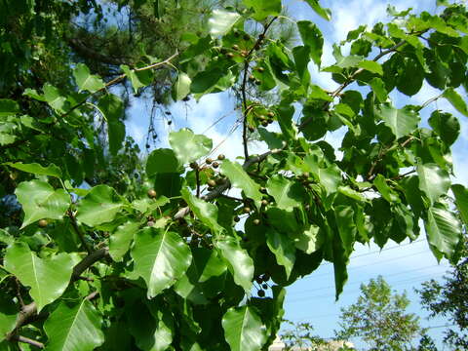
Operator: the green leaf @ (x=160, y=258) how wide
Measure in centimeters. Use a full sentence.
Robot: The green leaf @ (x=160, y=258) is approximately 6.5 centimeters in width.
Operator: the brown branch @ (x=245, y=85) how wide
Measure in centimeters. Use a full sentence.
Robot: The brown branch @ (x=245, y=85) is approximately 0.5 centimeters in width.
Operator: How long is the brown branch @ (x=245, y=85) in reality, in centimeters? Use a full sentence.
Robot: Taking its longest dimension, the brown branch @ (x=245, y=85) measures about 18.2 centimeters.
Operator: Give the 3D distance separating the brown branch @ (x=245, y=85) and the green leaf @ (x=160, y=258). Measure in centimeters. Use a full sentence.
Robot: A string stretched from the brown branch @ (x=245, y=85) to the green leaf @ (x=160, y=258) would measure 27.9 centimeters.
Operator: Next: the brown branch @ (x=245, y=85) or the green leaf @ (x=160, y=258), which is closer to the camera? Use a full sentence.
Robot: From the camera's viewpoint, the closer of the brown branch @ (x=245, y=85) and the green leaf @ (x=160, y=258) is the green leaf.
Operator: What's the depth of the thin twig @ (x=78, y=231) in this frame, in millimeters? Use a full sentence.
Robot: From the lens, the thin twig @ (x=78, y=231) is about 855 millimeters away.
